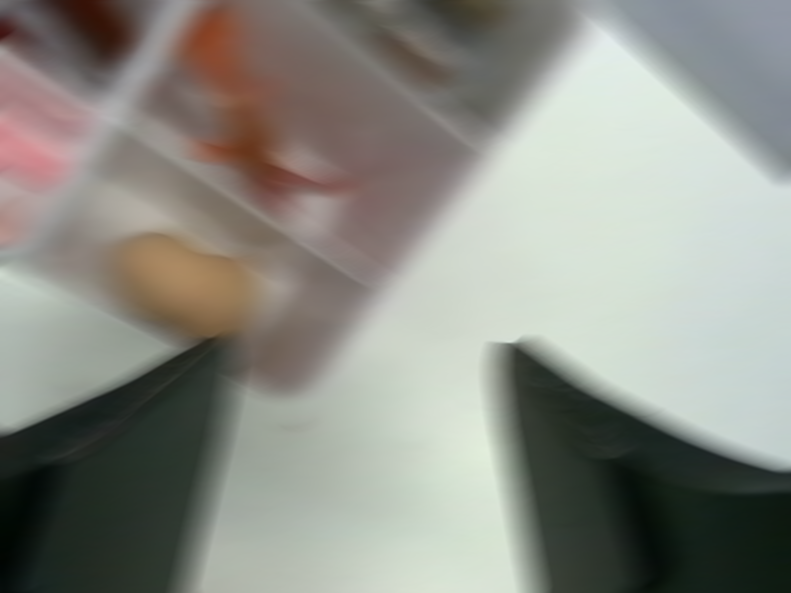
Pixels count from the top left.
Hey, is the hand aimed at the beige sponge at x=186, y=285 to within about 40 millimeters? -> No
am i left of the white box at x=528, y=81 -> Yes
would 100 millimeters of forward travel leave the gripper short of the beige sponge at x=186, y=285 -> No
